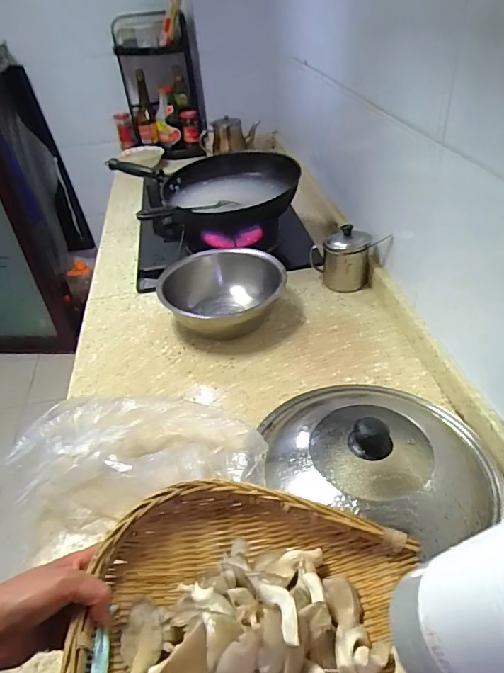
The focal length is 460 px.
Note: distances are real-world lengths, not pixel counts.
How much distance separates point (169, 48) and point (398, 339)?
1200 mm

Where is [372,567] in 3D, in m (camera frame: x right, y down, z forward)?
(0.114, 0.217, 0.436)

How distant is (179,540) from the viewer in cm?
47.6

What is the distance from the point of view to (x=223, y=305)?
3.208ft

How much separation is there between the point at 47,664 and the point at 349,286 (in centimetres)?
78.0

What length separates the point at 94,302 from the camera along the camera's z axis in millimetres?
1001

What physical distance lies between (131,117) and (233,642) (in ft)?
5.869

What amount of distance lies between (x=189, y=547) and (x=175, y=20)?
1.488 metres

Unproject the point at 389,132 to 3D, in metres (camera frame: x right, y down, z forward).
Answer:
(0.387, -0.572, 1.298)

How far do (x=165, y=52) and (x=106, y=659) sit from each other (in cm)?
157.5

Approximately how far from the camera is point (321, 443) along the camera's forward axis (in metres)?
0.598

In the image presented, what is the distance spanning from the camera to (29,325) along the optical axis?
206.1 centimetres

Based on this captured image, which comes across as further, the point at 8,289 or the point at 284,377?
the point at 8,289

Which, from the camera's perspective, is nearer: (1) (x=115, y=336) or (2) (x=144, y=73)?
(1) (x=115, y=336)

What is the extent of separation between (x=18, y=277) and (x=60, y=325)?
27.9 cm

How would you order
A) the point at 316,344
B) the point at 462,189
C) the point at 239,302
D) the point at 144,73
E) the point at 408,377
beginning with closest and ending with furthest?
the point at 408,377, the point at 316,344, the point at 239,302, the point at 462,189, the point at 144,73

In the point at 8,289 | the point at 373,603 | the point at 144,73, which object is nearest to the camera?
the point at 373,603

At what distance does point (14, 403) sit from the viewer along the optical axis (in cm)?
190.1

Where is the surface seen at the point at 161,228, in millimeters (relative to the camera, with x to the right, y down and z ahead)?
(-228, -273, 1169)

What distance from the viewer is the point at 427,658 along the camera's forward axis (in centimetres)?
20.4

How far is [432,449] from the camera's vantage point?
22.95 inches

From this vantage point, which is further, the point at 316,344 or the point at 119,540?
the point at 316,344

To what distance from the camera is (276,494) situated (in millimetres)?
458
